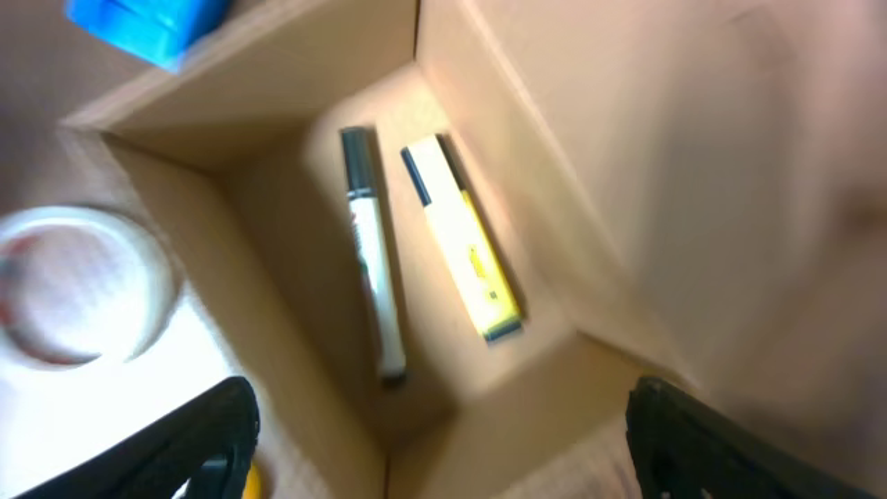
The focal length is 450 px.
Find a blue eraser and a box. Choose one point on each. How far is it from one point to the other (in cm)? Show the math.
Blue eraser: pixel (153, 28), depth ≈ 23.4 cm
Box: pixel (211, 139), depth ≈ 20.1 cm
Gap in the image plane ≈ 8.2 cm
Depth gap = 23.4 - 20.1 = 3.3 cm
Straight-line distance = √(gap in the image plane² + depth gap²) = √(8.2² + 3.3²) = 8.8 cm
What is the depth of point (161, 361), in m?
0.245
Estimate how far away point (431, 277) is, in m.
0.255
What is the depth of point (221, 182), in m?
0.246
